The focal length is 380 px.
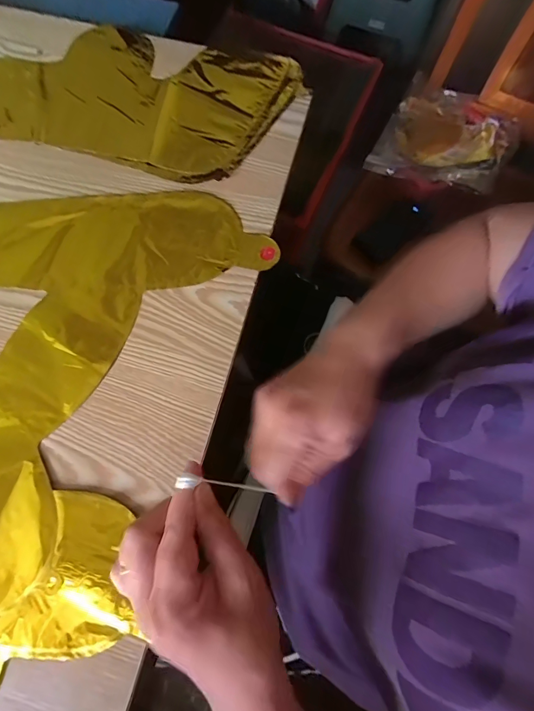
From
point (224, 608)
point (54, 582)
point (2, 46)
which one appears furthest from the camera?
point (2, 46)

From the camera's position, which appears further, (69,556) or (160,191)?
(160,191)

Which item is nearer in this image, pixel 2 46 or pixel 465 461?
pixel 465 461

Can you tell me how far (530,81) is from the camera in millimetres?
916

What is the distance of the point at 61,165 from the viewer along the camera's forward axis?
0.383 meters

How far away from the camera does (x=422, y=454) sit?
260mm

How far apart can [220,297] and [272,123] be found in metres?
0.222

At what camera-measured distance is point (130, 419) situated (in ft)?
1.043

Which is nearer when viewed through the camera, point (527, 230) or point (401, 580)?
point (401, 580)

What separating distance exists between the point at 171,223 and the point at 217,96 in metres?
0.175

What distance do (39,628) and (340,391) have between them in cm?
27.2

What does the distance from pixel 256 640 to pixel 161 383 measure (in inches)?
7.65

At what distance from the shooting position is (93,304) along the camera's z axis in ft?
1.120

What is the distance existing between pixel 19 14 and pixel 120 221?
1.181ft

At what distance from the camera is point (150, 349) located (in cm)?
33.6

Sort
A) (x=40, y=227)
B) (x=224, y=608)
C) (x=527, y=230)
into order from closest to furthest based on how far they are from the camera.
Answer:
1. (x=224, y=608)
2. (x=527, y=230)
3. (x=40, y=227)

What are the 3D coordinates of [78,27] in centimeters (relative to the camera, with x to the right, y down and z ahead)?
(-23.8, -41.3, 44.4)

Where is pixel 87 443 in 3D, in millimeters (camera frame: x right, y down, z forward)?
(-152, 73, 310)

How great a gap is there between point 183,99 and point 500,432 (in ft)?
1.469

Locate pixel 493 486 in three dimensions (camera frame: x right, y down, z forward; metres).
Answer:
(0.123, 0.072, 0.227)

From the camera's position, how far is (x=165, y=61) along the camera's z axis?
0.439 meters

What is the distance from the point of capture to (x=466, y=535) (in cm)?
22.8

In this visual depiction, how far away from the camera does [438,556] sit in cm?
23.4
